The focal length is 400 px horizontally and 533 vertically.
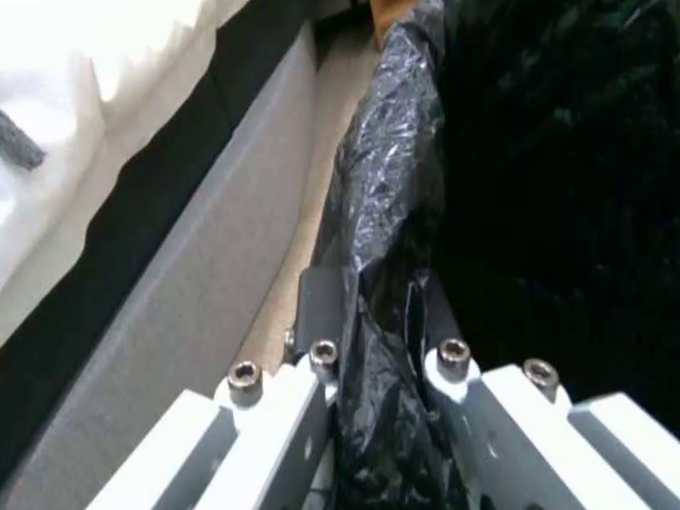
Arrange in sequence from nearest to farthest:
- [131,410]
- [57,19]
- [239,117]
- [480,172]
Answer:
[480,172] < [57,19] < [131,410] < [239,117]

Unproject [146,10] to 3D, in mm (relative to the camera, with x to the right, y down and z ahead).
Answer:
(-191, -181, 389)

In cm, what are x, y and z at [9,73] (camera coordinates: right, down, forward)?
(-22.6, -9.3, 26.5)

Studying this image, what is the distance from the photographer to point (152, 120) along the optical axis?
44.5 cm

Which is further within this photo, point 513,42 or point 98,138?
point 98,138

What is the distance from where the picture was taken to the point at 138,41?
1.250ft

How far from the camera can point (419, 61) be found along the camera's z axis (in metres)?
0.116

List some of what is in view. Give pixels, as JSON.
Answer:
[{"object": "crinkly black bag", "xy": [392, 360]}]

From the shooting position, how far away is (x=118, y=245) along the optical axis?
1.392 feet

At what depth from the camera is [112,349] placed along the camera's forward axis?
1.341 feet

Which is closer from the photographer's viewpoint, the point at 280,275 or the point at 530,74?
the point at 530,74

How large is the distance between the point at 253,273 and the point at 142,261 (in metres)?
0.198

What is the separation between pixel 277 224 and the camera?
0.696 metres

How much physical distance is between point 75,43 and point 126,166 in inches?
5.25

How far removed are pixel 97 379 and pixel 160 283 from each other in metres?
0.105

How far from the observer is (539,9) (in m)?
0.146

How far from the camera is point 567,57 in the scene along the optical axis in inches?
6.26

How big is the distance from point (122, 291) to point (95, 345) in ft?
0.168
